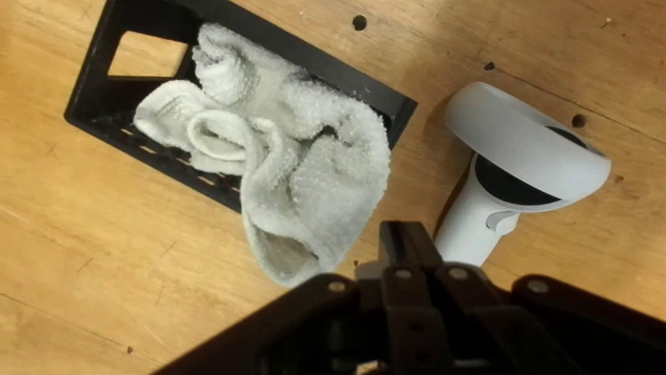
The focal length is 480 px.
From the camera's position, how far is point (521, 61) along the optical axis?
0.319 meters

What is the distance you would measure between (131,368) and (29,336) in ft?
0.287

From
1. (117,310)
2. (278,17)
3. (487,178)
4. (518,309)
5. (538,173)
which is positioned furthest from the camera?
(117,310)

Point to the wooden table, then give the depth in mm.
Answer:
(26, 212), 359 mm

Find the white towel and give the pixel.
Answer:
[315,166]

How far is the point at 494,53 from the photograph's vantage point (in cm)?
31.9

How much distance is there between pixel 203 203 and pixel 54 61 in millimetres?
144

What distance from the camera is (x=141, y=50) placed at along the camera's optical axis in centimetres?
33.0

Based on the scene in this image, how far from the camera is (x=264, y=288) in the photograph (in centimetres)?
36.3

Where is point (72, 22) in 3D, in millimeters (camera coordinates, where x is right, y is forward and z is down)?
(-181, 328, -115)

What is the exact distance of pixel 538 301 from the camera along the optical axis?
11.6cm

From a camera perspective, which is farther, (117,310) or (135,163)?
(117,310)

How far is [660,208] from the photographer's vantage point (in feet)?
1.101

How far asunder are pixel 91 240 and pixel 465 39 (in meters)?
0.307

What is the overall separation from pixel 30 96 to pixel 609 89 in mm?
399

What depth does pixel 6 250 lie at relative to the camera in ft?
1.202

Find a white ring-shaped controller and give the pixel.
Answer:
(530,147)

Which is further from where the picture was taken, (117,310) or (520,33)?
(117,310)

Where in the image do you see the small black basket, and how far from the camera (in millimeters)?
(276, 42), 192 millimeters

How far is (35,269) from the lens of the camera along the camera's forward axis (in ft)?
1.209

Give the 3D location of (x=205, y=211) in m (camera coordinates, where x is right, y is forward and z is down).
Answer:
(-0.094, 0.352, 0.018)
